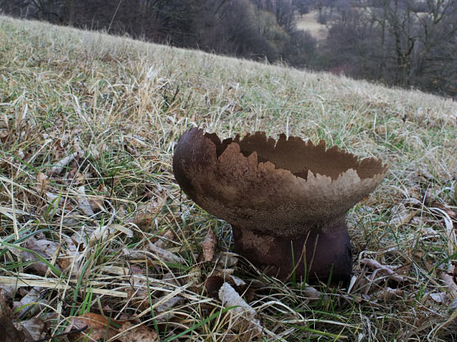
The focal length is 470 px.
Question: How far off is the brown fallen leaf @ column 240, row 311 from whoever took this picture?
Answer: The camera is 25.9 cm from the brown fallen leaf @ column 240, row 311.

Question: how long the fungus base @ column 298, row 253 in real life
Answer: It measures roughly 7.0 cm.

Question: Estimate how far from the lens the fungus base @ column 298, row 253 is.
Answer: Depth: 27.9 cm.

